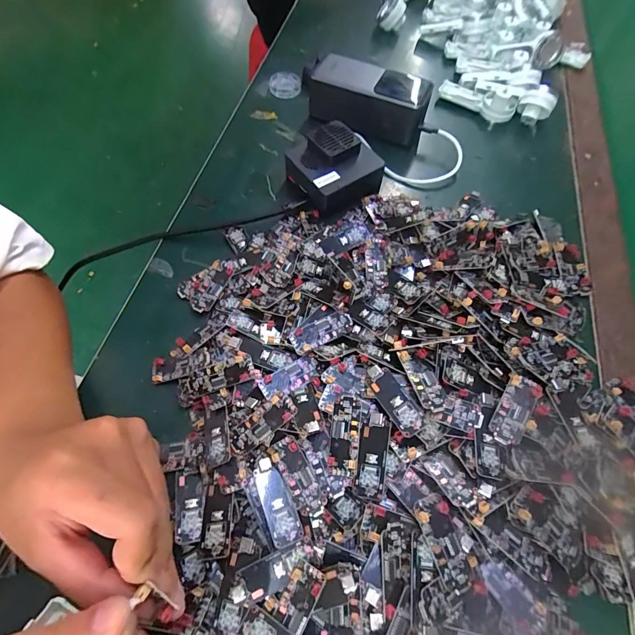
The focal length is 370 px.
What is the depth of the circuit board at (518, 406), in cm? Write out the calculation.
Edges: (529, 379), (499, 443)
True size ≈ 4.6 cm
Apparent size = √((529 - 499)² + (443 - 379)²) = 71 px
Depth = focal length · true size / apparent size = 370 · 4.6 / 71 = 24.0 cm
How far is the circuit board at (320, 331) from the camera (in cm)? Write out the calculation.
Edges: (292, 347), (348, 314)
True size ≈ 5.0 cm
Apparent size = √((348 - 292)² + (347 - 314)²) = 65 px
Depth = focal length · true size / apparent size = 370 · 5.0 / 65 = 28.5 cm
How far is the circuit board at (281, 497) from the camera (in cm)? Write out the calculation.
Edges: (261, 458), (289, 545)
True size ≈ 5.9 cm
Apparent size = √((289 - 261)² + (545 - 458)²) = 91 px
Depth = focal length · true size / apparent size = 370 · 5.9 / 91 = 24.0 cm
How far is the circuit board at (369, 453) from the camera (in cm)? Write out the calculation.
Edges: (385, 417), (373, 500)
True size ≈ 5.4 cm
Apparent size = √((385 - 373)² + (500 - 417)²) = 84 px
Depth = focal length · true size / apparent size = 370 · 5.4 / 84 = 23.8 cm
